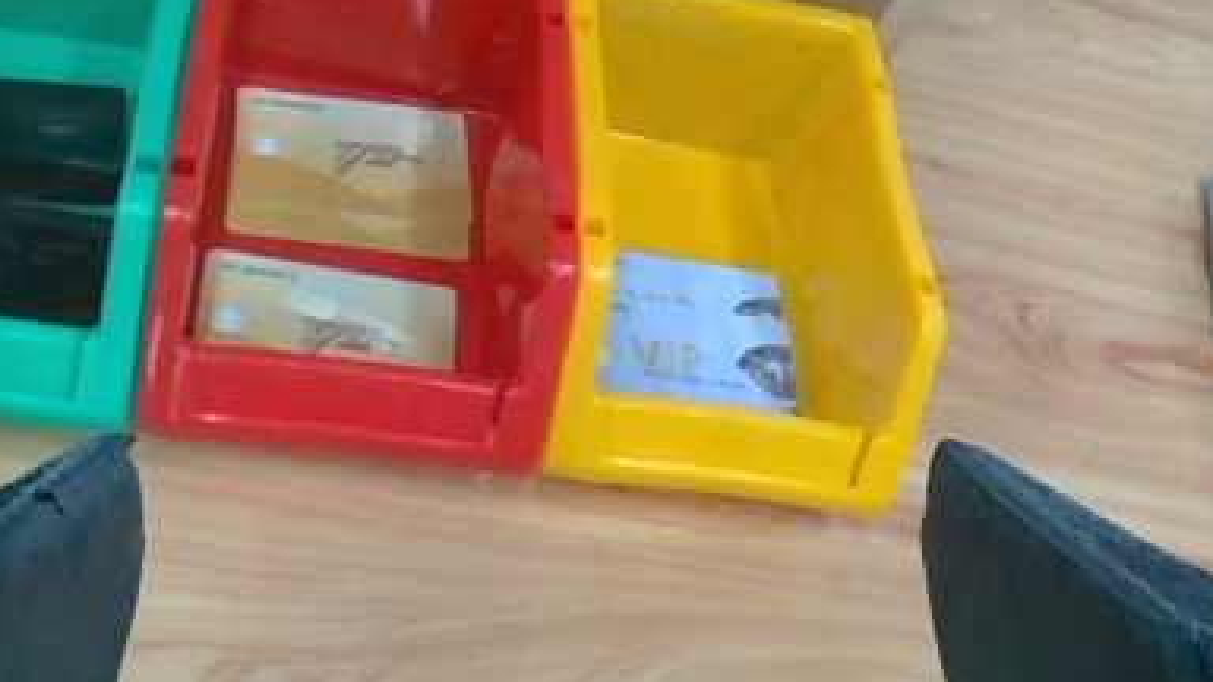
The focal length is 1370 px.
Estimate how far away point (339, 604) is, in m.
0.407
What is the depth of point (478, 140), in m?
0.506
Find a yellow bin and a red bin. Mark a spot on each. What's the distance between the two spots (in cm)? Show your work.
Yellow bin: pixel (737, 131), depth ≈ 54.0 cm
Red bin: pixel (364, 7), depth ≈ 48.5 cm
Difference in the image plane ≈ 14.5 cm
Depth difference = 54.0 − 48.5 = 5.5 cm
Total distance = √(difference in the image plane² + depth difference²) = √(14.5² + 5.5²) = 15.5 cm
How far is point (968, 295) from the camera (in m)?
0.552
